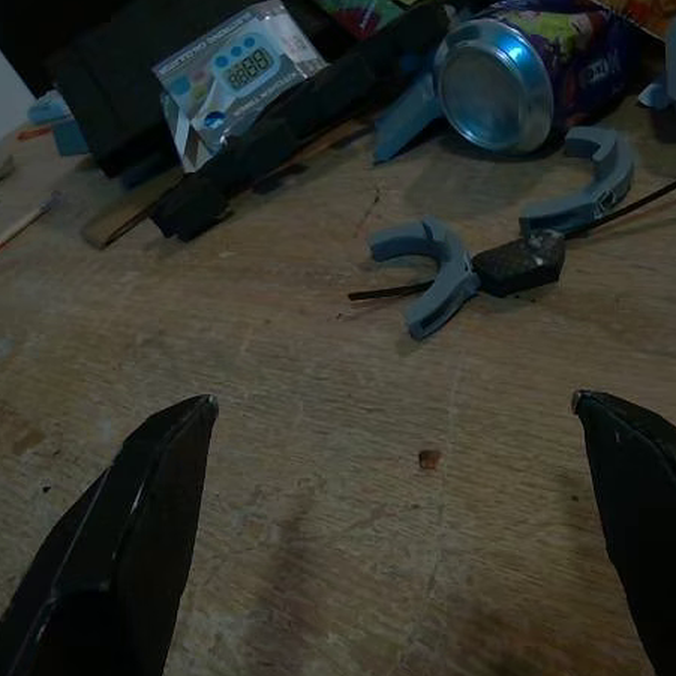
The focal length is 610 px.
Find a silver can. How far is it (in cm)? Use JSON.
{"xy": [508, 80], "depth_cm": 24.2}
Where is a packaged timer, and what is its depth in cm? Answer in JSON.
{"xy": [233, 72], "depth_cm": 36.1}
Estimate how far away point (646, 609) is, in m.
0.079
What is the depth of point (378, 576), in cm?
14.6
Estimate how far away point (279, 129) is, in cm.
32.2
